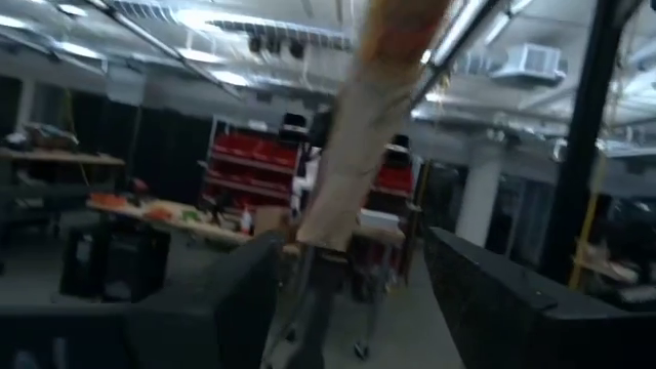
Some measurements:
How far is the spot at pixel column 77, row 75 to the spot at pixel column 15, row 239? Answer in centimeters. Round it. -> 260
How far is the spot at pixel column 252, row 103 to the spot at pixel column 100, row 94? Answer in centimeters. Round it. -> 218
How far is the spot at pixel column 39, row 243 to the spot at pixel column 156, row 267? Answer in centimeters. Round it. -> 159
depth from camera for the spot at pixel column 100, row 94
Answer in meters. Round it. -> 4.75
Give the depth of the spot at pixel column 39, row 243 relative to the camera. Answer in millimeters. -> 3440
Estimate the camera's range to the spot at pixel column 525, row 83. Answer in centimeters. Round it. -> 388
